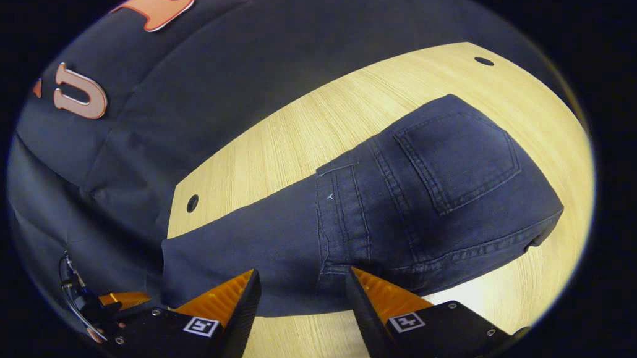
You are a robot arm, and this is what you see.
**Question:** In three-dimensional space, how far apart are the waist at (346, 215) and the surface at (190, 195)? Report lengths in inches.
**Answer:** 19.6

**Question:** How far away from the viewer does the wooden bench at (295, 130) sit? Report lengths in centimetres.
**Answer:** 39.0

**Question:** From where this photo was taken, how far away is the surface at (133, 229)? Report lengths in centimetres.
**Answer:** 49.3

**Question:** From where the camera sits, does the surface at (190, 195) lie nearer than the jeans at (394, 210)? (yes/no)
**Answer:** No

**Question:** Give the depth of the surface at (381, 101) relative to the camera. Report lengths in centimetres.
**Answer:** 32.2

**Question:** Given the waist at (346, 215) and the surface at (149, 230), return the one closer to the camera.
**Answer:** waist at (346, 215)

